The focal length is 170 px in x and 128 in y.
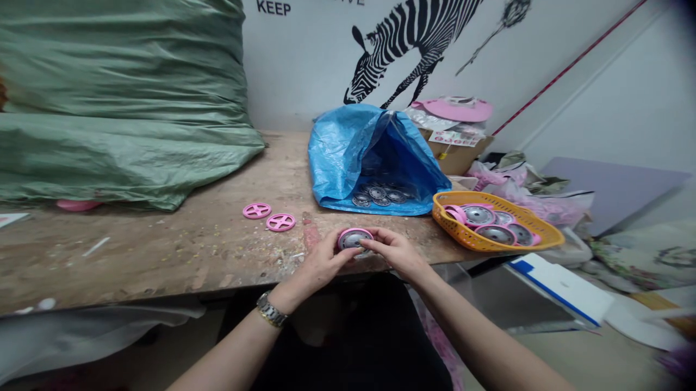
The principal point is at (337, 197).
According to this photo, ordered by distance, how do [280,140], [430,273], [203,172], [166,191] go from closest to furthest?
[430,273]
[166,191]
[203,172]
[280,140]

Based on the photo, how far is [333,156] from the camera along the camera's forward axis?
26.21 inches

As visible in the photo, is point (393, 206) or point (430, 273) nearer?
point (430, 273)

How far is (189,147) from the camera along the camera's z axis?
1.745 ft

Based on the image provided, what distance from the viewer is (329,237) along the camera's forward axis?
0.948 feet

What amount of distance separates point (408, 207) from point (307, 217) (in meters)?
0.31

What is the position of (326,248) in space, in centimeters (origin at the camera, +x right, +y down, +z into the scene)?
(-1.8, 10.5, 27.1)

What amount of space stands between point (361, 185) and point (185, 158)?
0.55 metres

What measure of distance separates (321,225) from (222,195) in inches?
12.67

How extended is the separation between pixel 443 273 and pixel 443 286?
58.9 centimetres

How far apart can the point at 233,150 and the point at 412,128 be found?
60.8 centimetres

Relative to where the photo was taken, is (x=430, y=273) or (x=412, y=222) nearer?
(x=430, y=273)

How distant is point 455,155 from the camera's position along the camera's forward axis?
1.10 metres

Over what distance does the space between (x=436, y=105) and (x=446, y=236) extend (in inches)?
41.12

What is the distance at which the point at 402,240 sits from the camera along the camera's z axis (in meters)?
0.28

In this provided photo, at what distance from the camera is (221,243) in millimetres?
358

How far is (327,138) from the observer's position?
2.371 feet

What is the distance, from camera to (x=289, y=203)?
1.635ft

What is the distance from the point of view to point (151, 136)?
0.55 meters

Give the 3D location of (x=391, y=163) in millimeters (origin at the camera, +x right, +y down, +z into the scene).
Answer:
(207, -177, 666)

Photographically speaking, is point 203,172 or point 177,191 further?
point 203,172

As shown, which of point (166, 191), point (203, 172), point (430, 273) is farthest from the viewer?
point (203, 172)

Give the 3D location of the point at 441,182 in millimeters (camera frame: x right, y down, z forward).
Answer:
(311, -63, 522)
